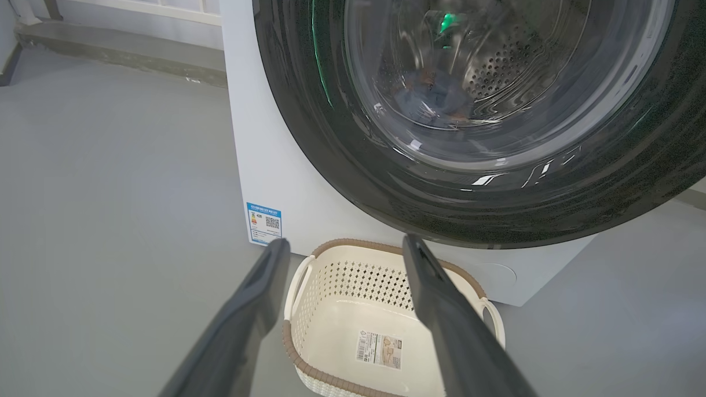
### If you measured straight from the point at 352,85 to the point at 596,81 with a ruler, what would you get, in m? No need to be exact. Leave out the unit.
0.27

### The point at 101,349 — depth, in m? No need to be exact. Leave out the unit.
0.42

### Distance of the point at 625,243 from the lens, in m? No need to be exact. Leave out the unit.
0.80

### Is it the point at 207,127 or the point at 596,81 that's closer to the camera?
point at 596,81

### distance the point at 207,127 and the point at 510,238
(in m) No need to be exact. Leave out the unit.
0.92

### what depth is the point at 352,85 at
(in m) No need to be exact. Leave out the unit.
0.34

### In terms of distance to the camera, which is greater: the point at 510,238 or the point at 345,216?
point at 345,216

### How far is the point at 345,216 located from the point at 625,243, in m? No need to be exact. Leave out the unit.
0.87

